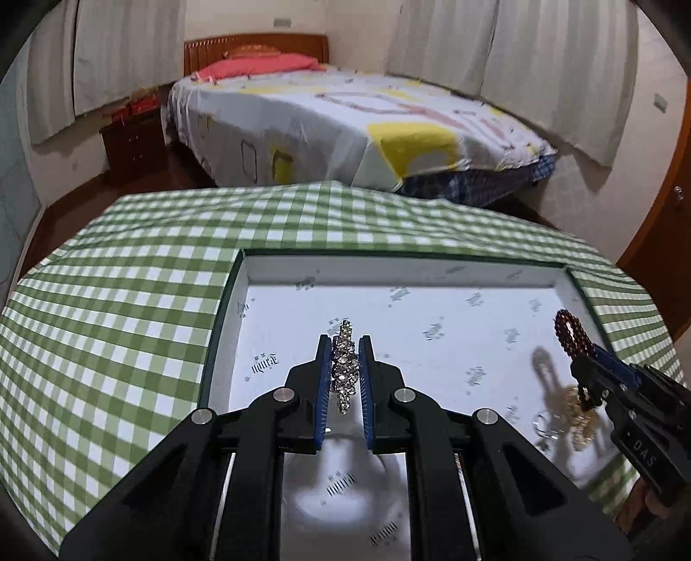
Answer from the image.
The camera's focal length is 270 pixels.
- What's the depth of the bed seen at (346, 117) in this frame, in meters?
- ~0.369 meters
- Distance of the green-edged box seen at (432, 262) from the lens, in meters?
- ~0.210 meters
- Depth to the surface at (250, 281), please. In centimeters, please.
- ~20.7 centimeters
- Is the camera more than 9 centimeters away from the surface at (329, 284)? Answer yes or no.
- yes
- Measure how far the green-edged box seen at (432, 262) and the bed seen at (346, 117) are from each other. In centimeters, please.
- ~30.1 centimeters
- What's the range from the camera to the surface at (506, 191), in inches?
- ~33.6 inches
